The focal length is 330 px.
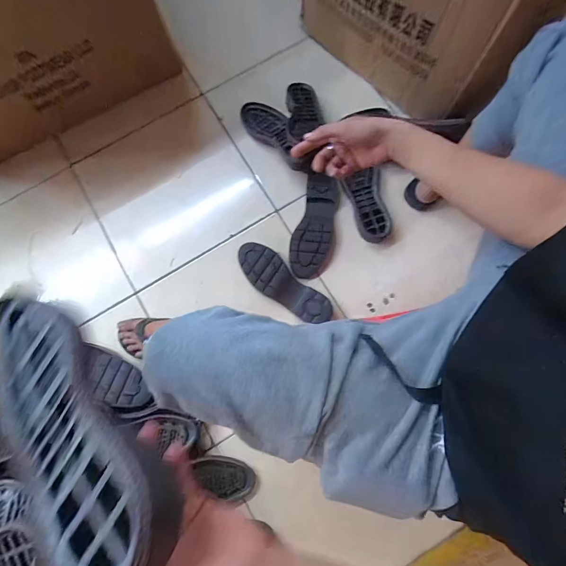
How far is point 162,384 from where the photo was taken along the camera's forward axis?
0.34 m

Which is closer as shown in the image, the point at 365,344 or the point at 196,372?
the point at 196,372

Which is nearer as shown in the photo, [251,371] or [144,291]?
[251,371]

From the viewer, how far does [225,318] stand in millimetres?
374

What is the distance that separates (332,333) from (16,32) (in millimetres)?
1011

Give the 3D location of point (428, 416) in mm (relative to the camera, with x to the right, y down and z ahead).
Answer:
(152, 140, 346)

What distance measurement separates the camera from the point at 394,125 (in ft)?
1.41

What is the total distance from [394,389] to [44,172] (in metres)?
1.13

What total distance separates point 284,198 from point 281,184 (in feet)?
0.13

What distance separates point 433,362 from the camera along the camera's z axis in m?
0.36

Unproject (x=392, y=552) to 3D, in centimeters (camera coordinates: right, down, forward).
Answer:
(21.9, 54.3, 66.4)

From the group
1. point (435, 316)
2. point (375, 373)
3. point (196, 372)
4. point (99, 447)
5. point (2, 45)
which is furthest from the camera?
point (2, 45)

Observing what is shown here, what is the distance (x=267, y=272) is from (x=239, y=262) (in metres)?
0.08

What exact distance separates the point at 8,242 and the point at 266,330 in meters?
0.89

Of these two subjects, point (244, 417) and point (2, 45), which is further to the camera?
point (2, 45)

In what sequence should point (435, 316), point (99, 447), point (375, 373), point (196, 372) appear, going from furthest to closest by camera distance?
1. point (435, 316)
2. point (375, 373)
3. point (196, 372)
4. point (99, 447)

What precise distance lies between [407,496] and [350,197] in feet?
2.11

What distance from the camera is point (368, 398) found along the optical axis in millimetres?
346

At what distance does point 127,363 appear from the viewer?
764 millimetres

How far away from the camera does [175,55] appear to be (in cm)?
88.9

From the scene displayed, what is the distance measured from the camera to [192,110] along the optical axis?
40.25 inches

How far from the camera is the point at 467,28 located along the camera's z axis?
2.037 feet

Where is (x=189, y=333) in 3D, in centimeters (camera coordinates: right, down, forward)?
(-9.8, 5.2, 34.3)
